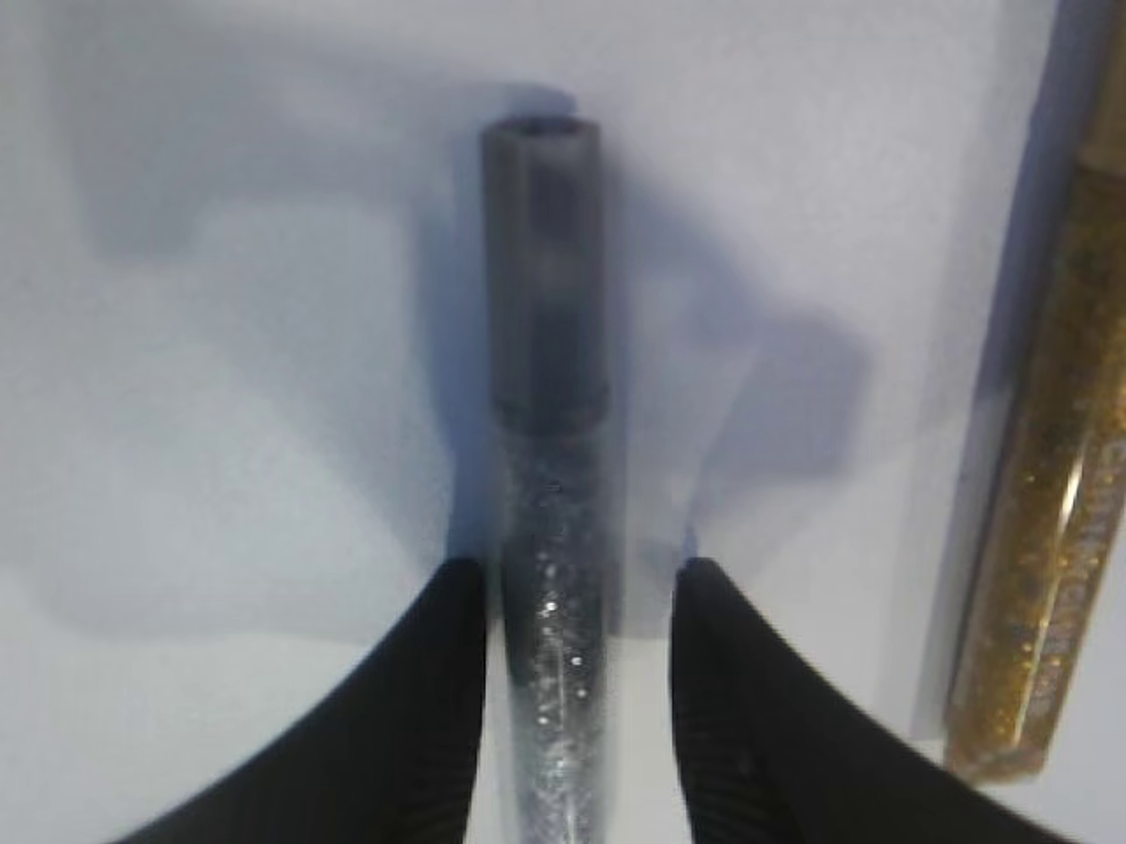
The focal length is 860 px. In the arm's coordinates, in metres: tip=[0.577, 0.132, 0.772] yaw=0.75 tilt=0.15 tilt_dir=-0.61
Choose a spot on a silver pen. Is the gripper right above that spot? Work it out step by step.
Silver pen: pixel (553, 528)
Going straight down, the gripper lands at: (580, 621)
Error right in the image ≈ -0.004 m
Error up in the image ≈ 0.023 m
Image right, in the arm's axes = (cos(yaw), sin(yaw)) = (cos(0.75), sin(0.75)) = (0.732, 0.682)
Image up, in the arm's axes = (-sin(yaw), cos(yaw)) = (-0.682, 0.732)
Move = error right × image right + error up × image up = -0.004 × (0.732, 0.682) + 0.023 × (-0.682, 0.732) = (-0.019, 0.014) m
Goal = tip + move = (0.577, 0.132) + (-0.019, 0.014) = (0.558, 0.146) m
Distance to move = √((-0.019)² + 0.014²) = 0.024 m
Lined up (within 0.02 m)? 0.024 ≥ 0.02, so no
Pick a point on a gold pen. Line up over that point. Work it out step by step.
Gold pen: pixel (1054, 528)
Going straight down, the gripper lands at: (580, 621)
Error right in the image ≈ 0.060 m
Error up in the image ≈ 0.018 m
Image right, in the arm's axes = (cos(yaw), sin(yaw)) = (cos(0.75), sin(0.75)) = (0.732, 0.682)
Image up, in the arm's axes = (-sin(yaw), cos(yaw)) = (-0.682, 0.732)
Move = error right × image right + error up × image up = 0.060 × (0.732, 0.682) + 0.018 × (-0.682, 0.732) = (0.032, 0.054) m
Goal = tip + move = (0.577, 0.132) + (0.032, 0.054) = (0.609, 0.186) m
Distance to move = √(0.032² + 0.054²) = 0.063 m
Lined up before the move (within 0.02 m)? 0.063 ≥ 0.02, so no
